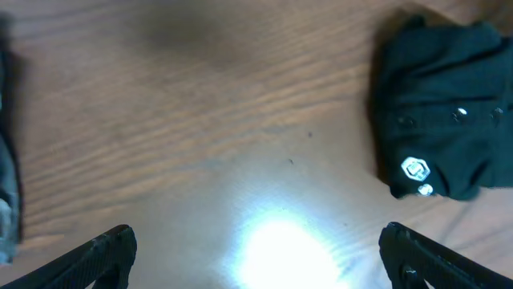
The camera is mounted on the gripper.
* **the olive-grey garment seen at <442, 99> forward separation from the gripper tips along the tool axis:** 18.4 cm
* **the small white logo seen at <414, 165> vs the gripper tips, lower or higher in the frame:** higher
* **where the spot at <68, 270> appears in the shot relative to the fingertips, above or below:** below
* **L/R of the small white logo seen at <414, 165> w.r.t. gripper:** right
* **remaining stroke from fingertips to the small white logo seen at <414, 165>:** 16.0 cm
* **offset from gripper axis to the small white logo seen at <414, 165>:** right by 16.1 cm, down by 6.5 cm
